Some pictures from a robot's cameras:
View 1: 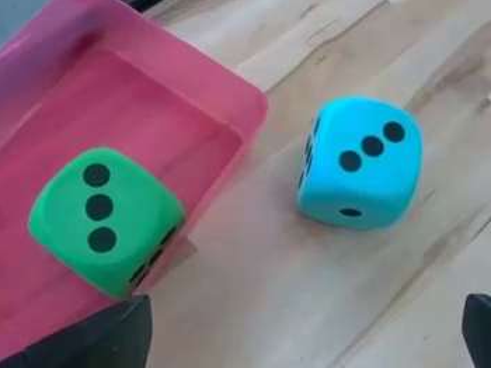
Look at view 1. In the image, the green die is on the left.
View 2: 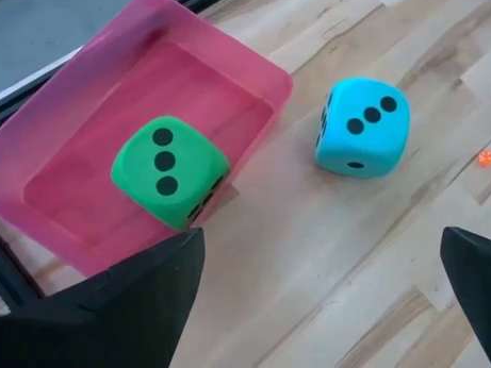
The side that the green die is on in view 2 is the left.
